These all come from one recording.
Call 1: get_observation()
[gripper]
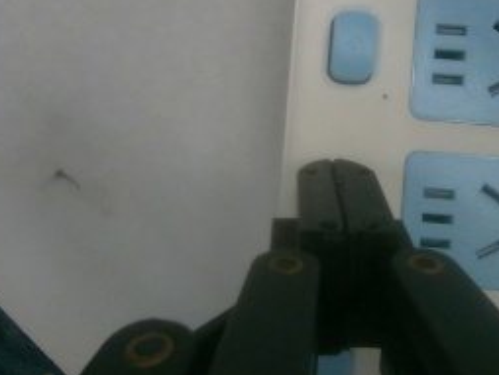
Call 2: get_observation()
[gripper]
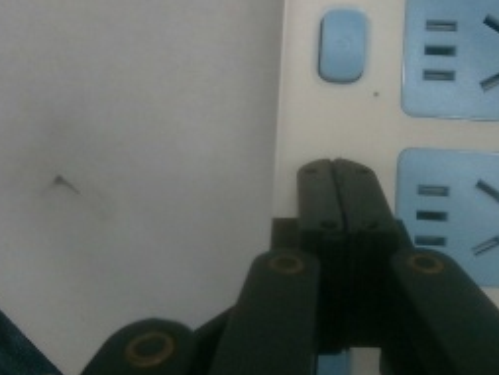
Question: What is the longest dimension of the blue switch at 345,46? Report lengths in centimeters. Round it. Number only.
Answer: 2

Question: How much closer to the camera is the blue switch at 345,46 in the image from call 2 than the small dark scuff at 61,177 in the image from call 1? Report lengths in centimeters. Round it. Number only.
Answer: 3

